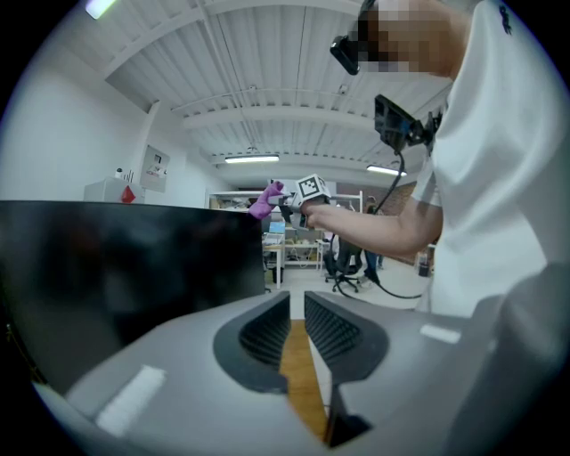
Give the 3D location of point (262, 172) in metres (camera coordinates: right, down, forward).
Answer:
(-0.697, -1.410, 3.309)

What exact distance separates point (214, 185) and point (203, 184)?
50.2 centimetres

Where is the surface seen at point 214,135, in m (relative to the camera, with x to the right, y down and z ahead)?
(-1.467, -1.780, 2.141)

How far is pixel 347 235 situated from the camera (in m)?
0.337

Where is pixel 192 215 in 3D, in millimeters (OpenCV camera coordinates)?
(-195, -24, 238)

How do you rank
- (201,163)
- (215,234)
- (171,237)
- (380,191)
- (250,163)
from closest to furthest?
(171,237) < (215,234) < (201,163) < (250,163) < (380,191)

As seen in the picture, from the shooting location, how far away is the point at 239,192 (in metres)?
2.855

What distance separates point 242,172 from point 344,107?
275.1 cm

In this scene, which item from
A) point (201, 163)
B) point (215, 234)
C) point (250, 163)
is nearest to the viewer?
point (215, 234)

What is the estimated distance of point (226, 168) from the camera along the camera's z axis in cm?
330.8

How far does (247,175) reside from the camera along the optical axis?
3335 millimetres

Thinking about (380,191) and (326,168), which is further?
(380,191)

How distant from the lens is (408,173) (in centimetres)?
305.0

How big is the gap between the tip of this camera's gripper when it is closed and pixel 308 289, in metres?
2.172

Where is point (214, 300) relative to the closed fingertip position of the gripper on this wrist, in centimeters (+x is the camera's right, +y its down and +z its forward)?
(-17.9, 11.5, 15.1)

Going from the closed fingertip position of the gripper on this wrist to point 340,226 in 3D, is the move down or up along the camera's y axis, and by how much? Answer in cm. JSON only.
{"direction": "up", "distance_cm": 5.3}

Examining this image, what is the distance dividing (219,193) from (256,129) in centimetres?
160.2

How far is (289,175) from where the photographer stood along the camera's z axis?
332.6 cm

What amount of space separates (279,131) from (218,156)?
1738 millimetres

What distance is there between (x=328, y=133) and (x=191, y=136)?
2.639 meters

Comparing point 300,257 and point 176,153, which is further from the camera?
point 300,257

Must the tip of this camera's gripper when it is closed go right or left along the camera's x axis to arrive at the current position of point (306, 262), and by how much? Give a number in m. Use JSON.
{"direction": "right", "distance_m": 0.374}

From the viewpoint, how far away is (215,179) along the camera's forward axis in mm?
3262

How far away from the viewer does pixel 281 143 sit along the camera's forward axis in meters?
2.597

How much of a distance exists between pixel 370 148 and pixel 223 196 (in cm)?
365.7

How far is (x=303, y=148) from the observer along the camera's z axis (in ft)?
9.056

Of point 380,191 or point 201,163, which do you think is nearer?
point 201,163
